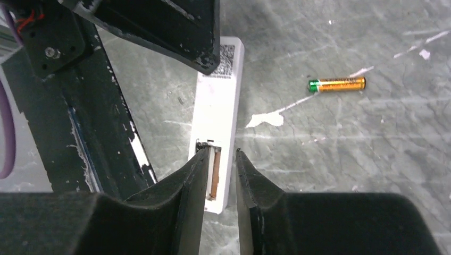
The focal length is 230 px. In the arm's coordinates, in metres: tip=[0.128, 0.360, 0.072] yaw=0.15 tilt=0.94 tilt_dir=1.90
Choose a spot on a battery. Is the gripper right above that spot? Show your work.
Battery: pixel (337, 84)
Where the gripper would land: (239, 150)
Offset right in the picture ≈ 0.081 m
Offset up in the picture ≈ 0.054 m
Picture right, in the arm's axes = (cos(yaw), sin(yaw)) = (cos(0.15), sin(0.15)) = (0.989, 0.149)
Picture up, in the arm's axes = (-sin(yaw), cos(yaw)) = (-0.149, 0.989)
Move = offset right × picture right + offset up × picture up = 0.081 × (0.989, 0.149) + 0.054 × (-0.149, 0.989) = (0.072, 0.065) m
New position = tip + move = (0.128, 0.360) + (0.072, 0.065) = (0.200, 0.425) m
Distance to move = √(0.072² + 0.065²) = 0.097 m
Lined up (within 0.02 m)? 0.097 ≥ 0.02, so no
